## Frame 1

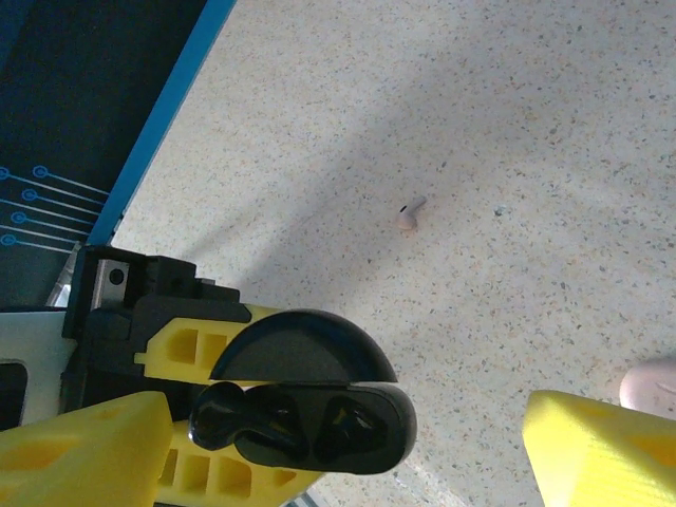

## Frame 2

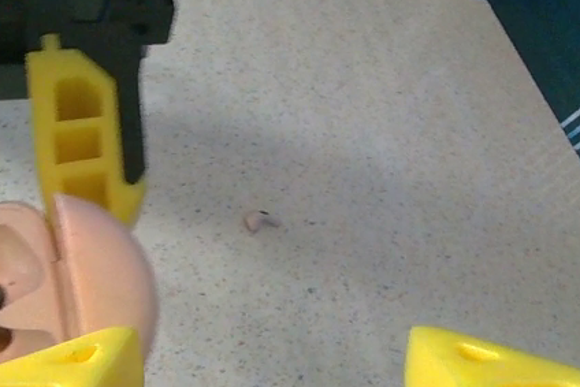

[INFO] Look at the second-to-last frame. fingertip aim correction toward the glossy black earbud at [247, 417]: 2.3 centimetres to the left, 0.6 centimetres down
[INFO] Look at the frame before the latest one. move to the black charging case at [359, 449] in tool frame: 0.3 centimetres to the right, 1.1 centimetres down, 0.1 centimetres back
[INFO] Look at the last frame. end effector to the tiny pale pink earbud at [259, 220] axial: 32.1 centimetres
